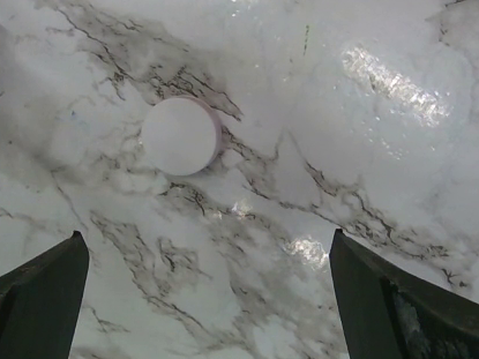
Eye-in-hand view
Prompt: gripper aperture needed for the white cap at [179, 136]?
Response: approximately 4.1 cm

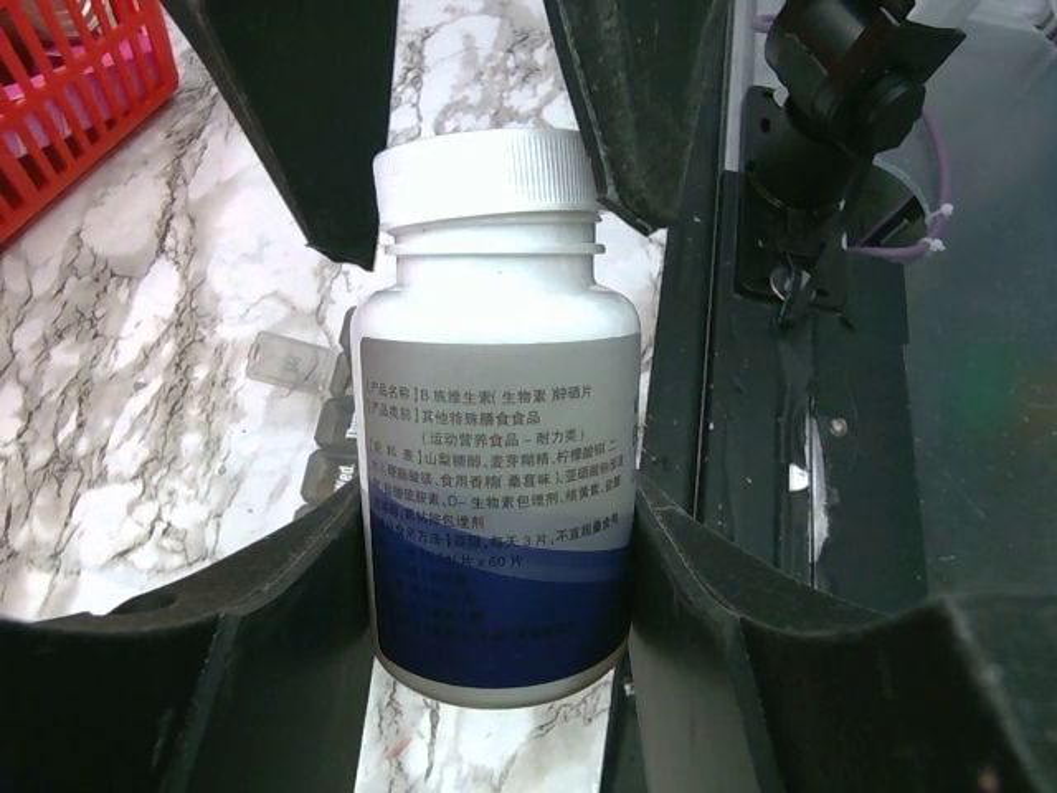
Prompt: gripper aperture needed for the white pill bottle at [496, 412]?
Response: approximately 4.5 cm

